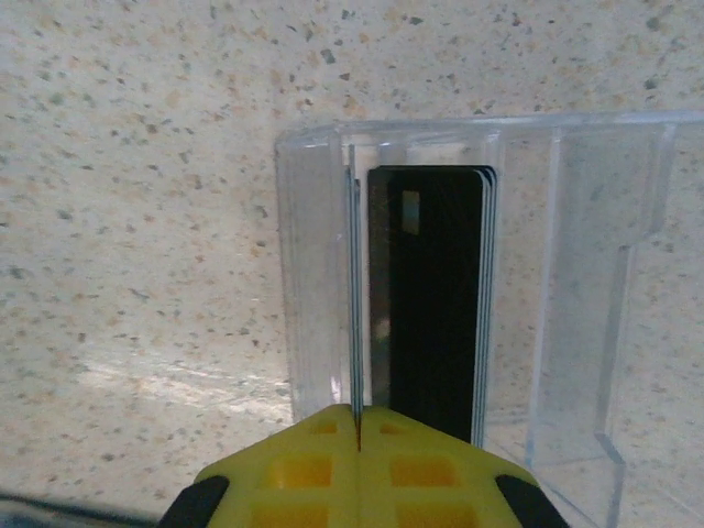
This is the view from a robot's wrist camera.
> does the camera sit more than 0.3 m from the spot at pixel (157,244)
Nope
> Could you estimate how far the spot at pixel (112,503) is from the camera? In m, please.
0.165 m
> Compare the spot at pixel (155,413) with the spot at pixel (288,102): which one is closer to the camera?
The spot at pixel (288,102)
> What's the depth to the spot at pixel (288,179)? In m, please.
0.138 m
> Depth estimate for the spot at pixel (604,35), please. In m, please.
0.132 m
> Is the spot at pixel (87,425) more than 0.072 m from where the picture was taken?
Yep
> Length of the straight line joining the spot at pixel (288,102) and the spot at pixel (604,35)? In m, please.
0.100 m
